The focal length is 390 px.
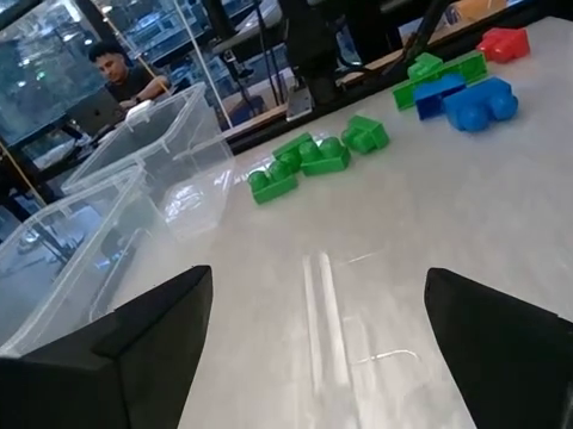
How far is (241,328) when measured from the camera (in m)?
0.366

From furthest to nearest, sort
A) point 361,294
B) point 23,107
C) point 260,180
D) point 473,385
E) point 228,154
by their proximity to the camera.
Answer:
point 23,107
point 228,154
point 260,180
point 361,294
point 473,385

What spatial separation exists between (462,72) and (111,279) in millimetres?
511

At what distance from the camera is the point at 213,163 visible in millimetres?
599

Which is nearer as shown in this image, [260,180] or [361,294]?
[361,294]

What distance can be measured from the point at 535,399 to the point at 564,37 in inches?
24.51

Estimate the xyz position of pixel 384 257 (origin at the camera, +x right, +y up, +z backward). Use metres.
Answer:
(0.090, -0.040, -0.357)

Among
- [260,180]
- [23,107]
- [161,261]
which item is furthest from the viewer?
[23,107]

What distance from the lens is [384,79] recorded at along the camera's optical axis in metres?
0.659

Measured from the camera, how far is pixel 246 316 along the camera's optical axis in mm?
377

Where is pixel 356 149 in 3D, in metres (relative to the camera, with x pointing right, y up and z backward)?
(0.093, 0.088, -0.526)

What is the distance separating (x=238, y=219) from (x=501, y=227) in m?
0.323

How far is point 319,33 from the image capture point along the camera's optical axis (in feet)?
2.023

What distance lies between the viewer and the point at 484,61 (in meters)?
0.530

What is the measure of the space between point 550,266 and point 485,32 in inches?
19.73

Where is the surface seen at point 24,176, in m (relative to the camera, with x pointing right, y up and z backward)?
(-1.523, 0.219, -2.174)

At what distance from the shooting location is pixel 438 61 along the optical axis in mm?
564

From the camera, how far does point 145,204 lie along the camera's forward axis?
0.403 m

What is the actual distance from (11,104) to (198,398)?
3915 millimetres

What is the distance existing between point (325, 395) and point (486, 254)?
167 millimetres

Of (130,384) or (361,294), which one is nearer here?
(130,384)

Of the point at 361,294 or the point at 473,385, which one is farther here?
the point at 361,294

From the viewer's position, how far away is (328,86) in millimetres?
677
